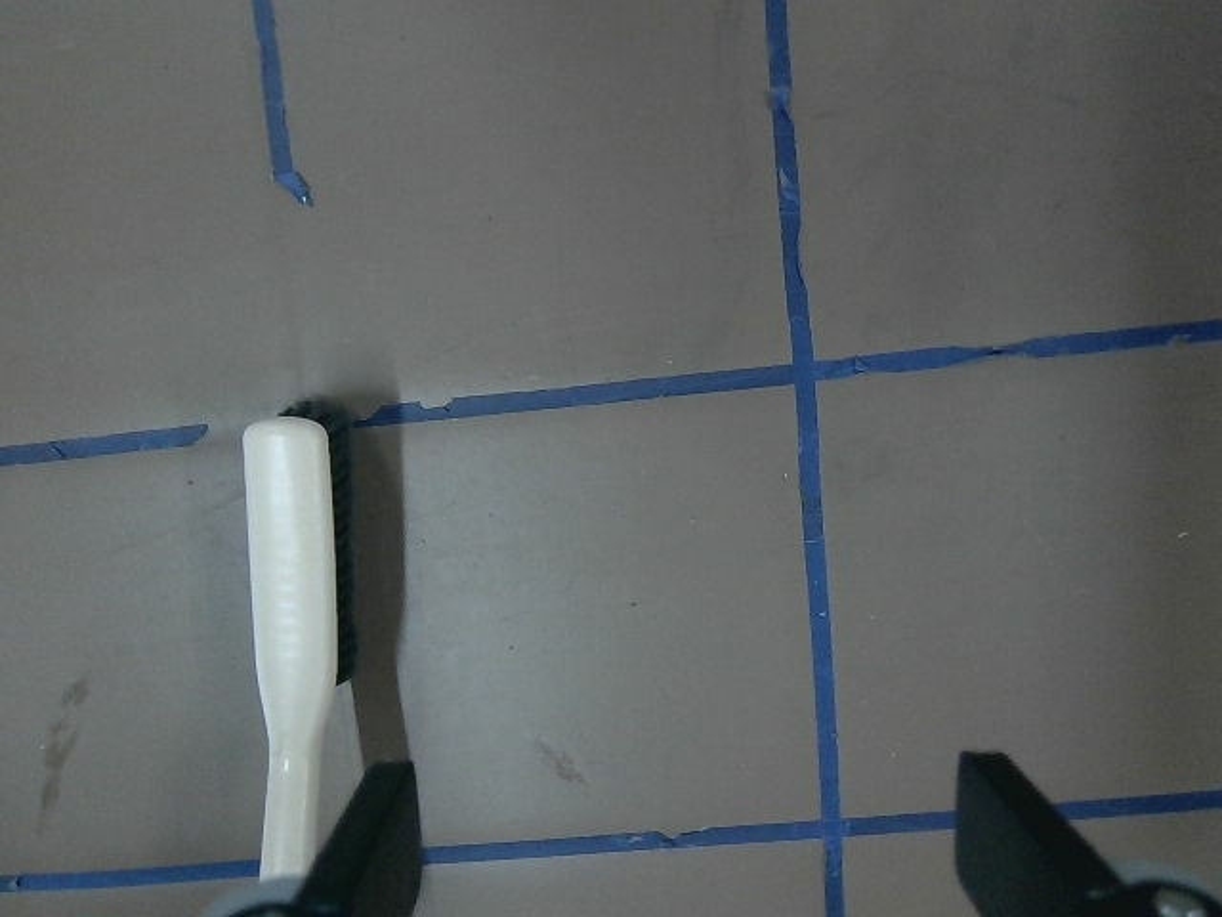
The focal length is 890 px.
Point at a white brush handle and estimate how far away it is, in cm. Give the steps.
Pixel: (291, 526)
Edges: (255, 649), (335, 646)
Apparent size = sqrt((335 - 255)**2 + (649 - 646)**2) = 80 px
True size ~ 3.8 cm
Distance from the camera = focal length * true size / apparent size = 890 * 3.8 / 80 = 42.3 cm
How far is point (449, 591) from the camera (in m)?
0.46
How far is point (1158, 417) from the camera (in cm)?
42.7
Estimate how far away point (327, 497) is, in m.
0.41
